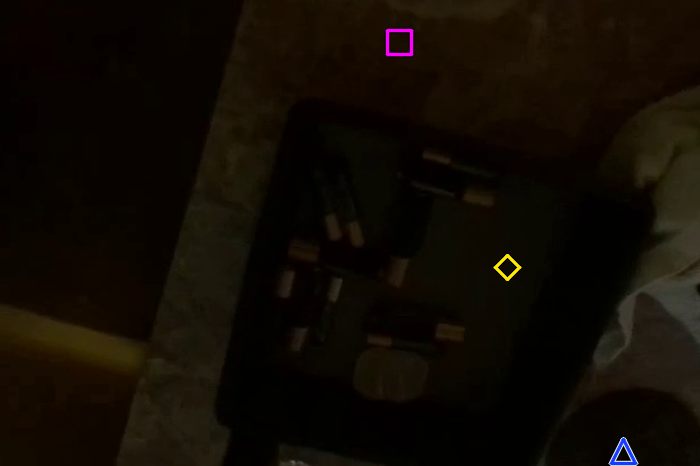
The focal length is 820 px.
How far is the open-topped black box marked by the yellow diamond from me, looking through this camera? Estimated at 0.43 metres.
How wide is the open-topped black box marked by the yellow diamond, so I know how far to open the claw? It's about 0.18 metres across.
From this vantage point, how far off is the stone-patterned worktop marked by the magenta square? Around 0.38 metres.
